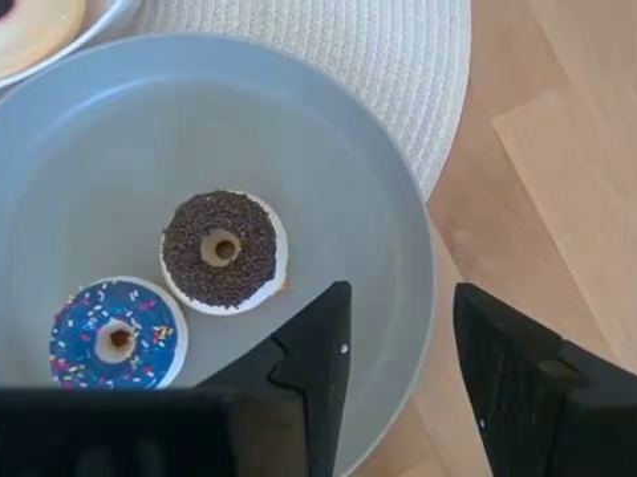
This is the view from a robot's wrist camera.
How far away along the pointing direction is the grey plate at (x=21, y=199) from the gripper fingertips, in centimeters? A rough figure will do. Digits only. 7
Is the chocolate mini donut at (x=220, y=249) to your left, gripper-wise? Yes.
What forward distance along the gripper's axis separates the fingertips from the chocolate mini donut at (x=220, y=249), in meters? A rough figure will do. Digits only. 0.06
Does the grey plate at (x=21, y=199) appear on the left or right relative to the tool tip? left
